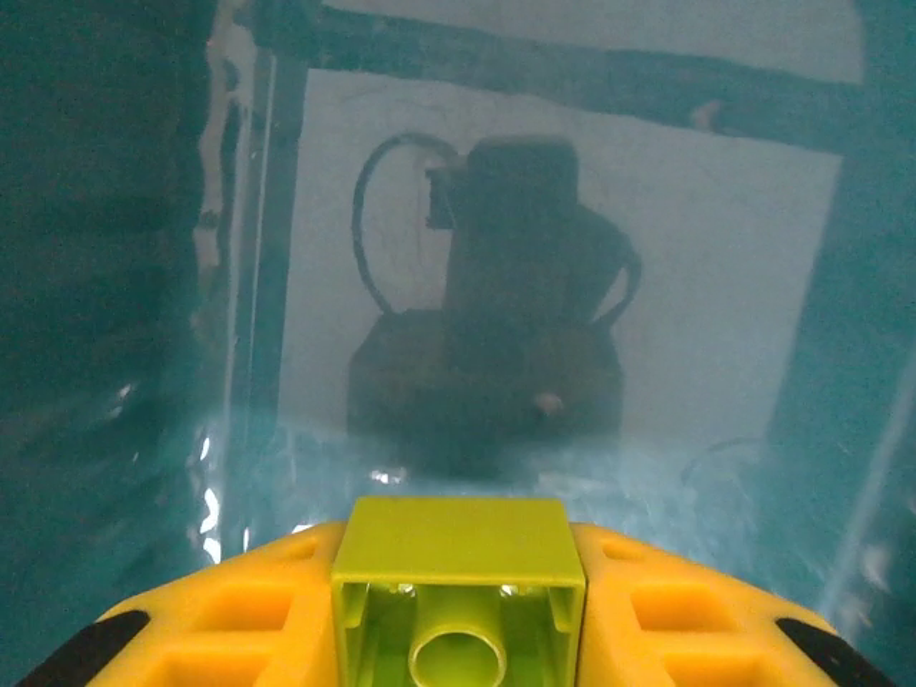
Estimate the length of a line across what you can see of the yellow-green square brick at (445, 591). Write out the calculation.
True size ≈ 3.1 cm
Opposite edges: (332, 591), (584, 591)
Size in pixels = 584 - 332 = 252 px
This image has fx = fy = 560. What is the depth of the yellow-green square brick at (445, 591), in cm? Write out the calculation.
Depth = focal length · true size / size in pixels = 560 · 3.1 / 252 = 6.9 cm
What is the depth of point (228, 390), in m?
0.110
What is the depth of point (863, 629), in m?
0.111
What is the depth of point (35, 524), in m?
0.081
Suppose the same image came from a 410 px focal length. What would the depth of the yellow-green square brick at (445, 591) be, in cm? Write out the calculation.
Depth = focal length · true size / size in pixels = 410 · 3.1 / 252 = 5.0 cm
